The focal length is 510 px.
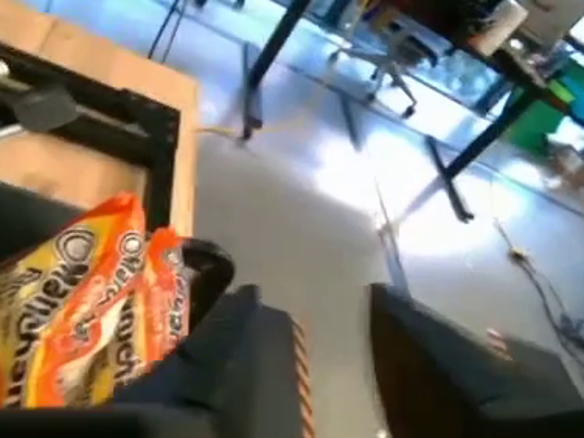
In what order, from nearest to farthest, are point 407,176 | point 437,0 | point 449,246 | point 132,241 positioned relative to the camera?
1. point 132,241
2. point 437,0
3. point 449,246
4. point 407,176

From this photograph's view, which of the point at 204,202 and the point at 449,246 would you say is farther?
the point at 449,246

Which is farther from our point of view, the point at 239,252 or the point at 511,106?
the point at 511,106

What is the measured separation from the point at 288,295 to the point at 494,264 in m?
1.455

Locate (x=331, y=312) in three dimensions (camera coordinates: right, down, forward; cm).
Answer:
(13.6, 32.8, 176.8)

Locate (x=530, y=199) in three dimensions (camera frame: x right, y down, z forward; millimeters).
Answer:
(1696, -140, 3646)

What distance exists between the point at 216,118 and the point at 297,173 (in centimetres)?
42.7

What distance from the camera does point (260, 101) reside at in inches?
98.03

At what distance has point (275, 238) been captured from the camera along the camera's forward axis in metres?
1.873

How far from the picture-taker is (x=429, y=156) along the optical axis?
10.497ft

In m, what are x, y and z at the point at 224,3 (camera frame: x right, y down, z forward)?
(-0.416, -1.317, 3.052)

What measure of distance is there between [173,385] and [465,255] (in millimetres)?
2670

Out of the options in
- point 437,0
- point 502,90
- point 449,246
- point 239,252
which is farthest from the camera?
point 502,90

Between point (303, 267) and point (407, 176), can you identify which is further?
point (407, 176)

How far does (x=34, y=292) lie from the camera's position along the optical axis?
211 mm

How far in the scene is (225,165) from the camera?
200.2cm

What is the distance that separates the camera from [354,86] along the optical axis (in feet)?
10.602

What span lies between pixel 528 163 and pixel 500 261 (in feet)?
5.831

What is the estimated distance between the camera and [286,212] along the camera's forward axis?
2.018 metres

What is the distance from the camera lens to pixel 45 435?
0.111 ft

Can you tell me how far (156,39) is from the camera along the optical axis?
2.358 metres

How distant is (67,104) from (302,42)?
10.784 ft

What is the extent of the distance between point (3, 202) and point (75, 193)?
0.124 m
